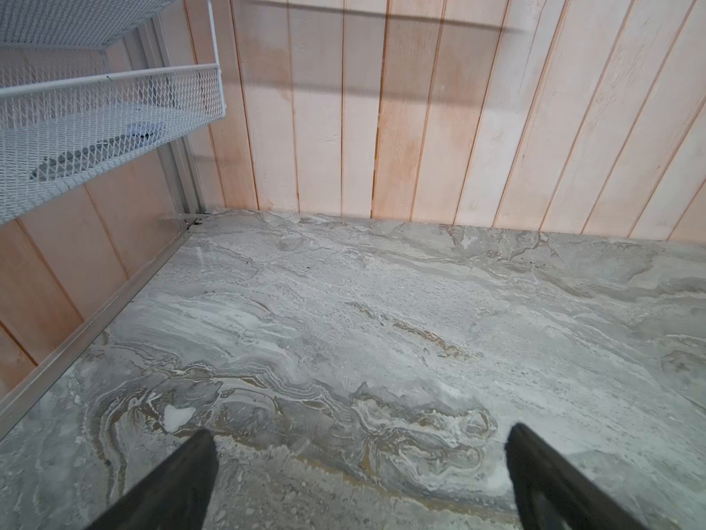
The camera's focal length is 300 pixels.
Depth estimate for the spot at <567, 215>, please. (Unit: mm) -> approx. 470 millimeters
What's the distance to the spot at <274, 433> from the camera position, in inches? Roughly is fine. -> approx. 8 inches
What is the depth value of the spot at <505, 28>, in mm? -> approx. 365 millimeters
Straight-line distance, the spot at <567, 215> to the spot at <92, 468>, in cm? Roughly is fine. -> approx. 61 centimeters
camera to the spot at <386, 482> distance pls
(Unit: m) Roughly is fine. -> approx. 0.18 meters
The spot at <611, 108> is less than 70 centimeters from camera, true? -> yes
